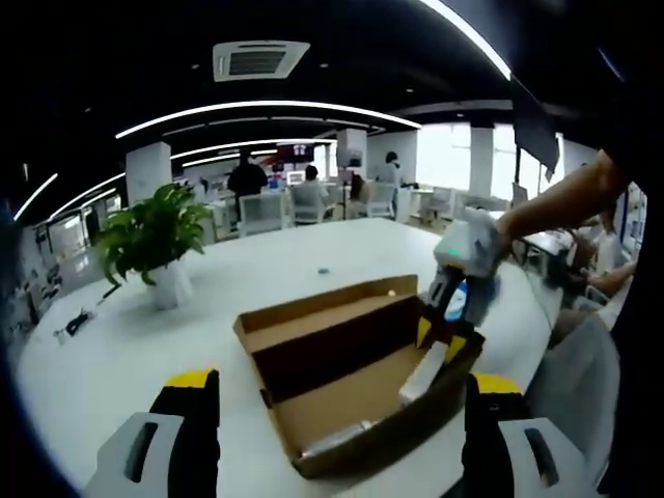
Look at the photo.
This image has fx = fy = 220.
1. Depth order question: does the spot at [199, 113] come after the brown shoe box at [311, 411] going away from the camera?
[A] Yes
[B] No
A
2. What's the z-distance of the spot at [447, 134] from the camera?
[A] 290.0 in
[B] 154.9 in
B
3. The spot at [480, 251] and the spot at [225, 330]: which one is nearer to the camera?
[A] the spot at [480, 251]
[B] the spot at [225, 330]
A
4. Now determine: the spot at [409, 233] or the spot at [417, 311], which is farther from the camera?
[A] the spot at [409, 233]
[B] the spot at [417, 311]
A
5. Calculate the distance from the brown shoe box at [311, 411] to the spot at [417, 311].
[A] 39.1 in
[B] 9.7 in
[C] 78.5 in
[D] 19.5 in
B
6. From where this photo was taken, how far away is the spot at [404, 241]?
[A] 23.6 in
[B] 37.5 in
B
